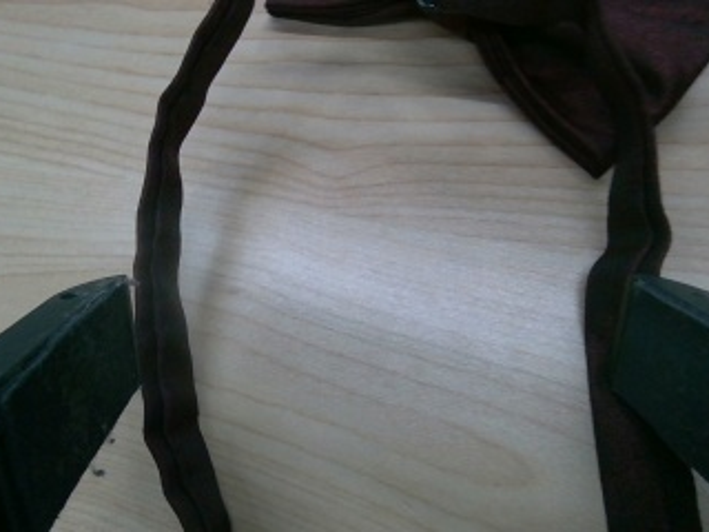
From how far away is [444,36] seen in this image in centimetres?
13.8

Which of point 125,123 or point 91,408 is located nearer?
point 91,408

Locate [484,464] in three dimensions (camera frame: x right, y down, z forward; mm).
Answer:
(26, 40, 98)

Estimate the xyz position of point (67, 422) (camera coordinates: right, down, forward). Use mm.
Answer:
(-43, 23, 70)

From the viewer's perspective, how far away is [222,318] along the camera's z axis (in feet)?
0.39

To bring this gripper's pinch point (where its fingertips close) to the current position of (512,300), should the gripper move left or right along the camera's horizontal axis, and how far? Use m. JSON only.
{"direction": "right", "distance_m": 0.031}

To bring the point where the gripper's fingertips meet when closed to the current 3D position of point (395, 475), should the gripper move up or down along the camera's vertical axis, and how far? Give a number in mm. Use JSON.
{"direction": "down", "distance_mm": 37}

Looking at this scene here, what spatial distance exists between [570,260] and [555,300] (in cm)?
1.0

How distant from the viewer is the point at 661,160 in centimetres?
11.4

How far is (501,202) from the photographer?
0.384 feet

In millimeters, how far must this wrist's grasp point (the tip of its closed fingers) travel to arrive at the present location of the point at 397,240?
15

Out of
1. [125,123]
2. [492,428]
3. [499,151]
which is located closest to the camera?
[492,428]

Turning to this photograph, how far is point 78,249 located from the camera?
0.14m

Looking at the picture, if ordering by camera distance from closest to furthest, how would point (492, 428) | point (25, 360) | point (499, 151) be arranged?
1. point (25, 360)
2. point (492, 428)
3. point (499, 151)

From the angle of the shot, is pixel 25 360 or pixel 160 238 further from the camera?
pixel 160 238

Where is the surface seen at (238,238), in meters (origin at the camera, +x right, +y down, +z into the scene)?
(-0.031, -0.007, 0.127)

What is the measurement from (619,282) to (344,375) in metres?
0.06

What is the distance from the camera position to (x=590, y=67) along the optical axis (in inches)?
4.33

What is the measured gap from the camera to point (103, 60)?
16.2 centimetres

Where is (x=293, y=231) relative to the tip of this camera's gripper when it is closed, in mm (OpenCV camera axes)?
(-20, -15, 12)

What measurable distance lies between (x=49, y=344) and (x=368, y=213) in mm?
77

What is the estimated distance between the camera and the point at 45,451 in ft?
0.21

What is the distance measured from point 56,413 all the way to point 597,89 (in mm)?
124

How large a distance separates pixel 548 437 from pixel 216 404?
0.238ft

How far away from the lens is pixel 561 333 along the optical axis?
10.4 cm

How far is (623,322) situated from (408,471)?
0.05m

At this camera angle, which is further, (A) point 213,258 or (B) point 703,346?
(A) point 213,258
